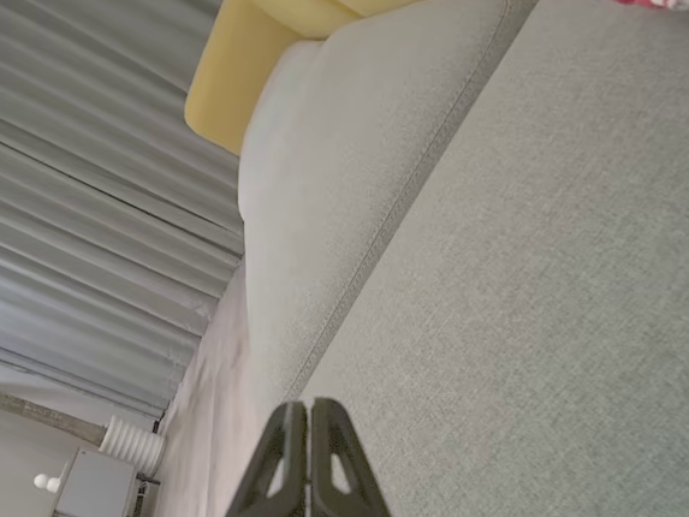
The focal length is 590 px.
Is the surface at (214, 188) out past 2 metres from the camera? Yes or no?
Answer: yes
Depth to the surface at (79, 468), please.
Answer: Somewhere near 281.5 centimetres.
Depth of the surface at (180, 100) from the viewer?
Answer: 361.4 centimetres, roughly.
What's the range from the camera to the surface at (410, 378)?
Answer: About 29.5 centimetres.
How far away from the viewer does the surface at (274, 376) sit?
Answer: It's about 67.9 centimetres away.
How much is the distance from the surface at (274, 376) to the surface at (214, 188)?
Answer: Looks like 322.4 centimetres.
